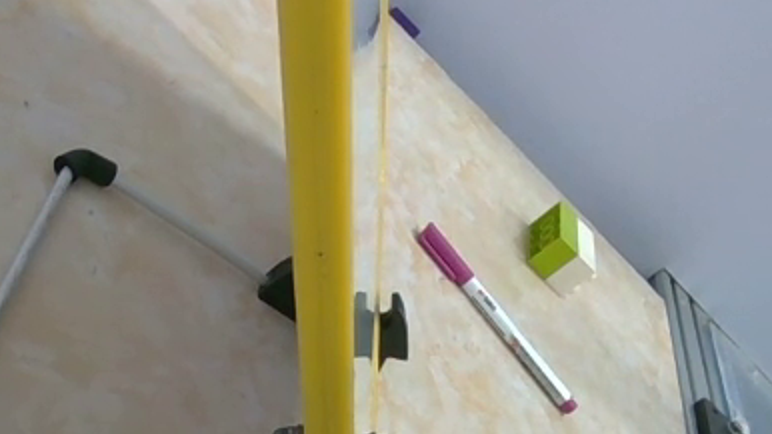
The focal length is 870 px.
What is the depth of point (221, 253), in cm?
37.5
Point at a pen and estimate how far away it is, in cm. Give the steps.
Location: (433, 241)
Opposite edges: (424, 229), (569, 410)
Span in pixels = √((569 - 424)² + (410 - 229)²) = 232 px
Actual span ≈ 14.1 cm
Distance from the camera = focal length × actual span / span in pixels = 870 × 14.1 / 232 = 52.9 cm
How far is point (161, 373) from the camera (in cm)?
31.0
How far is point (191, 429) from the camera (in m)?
0.305
